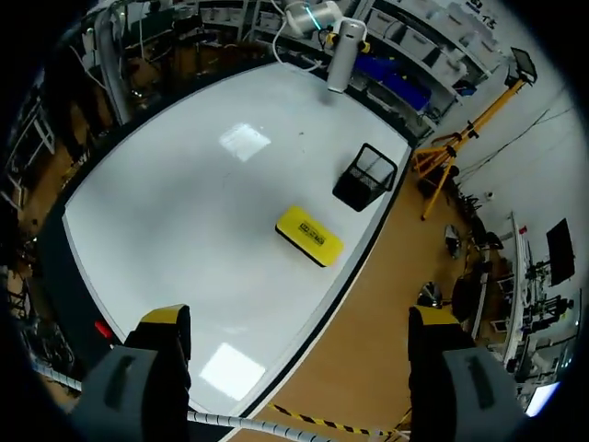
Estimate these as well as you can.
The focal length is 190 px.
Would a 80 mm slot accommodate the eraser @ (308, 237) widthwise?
yep

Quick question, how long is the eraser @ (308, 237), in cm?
Maybe 11 cm.

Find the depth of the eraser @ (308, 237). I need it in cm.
Close to 31 cm.

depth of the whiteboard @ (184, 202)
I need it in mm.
The whiteboard @ (184, 202) sits about 296 mm away.

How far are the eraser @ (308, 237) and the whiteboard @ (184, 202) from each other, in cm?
About 22 cm, straight-line.

